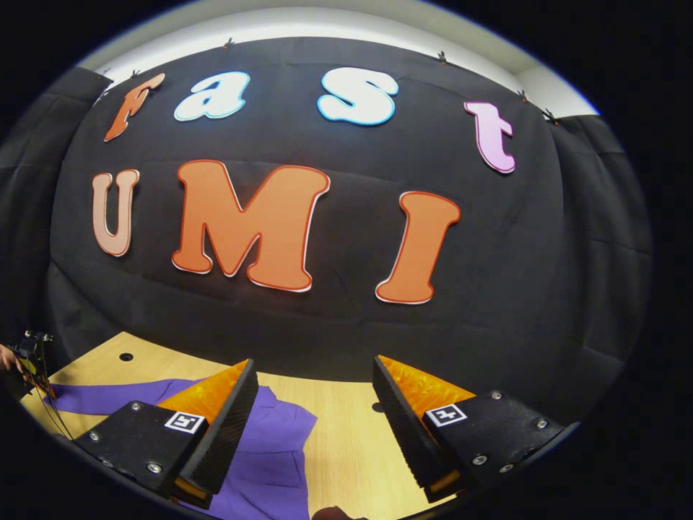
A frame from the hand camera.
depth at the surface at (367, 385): 77.4 centimeters.
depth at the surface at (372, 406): 64.5 centimeters.
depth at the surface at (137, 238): 47.0 centimeters.
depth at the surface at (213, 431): 5.5 centimeters.
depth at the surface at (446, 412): 6.9 centimeters.
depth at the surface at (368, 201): 53.4 centimeters.
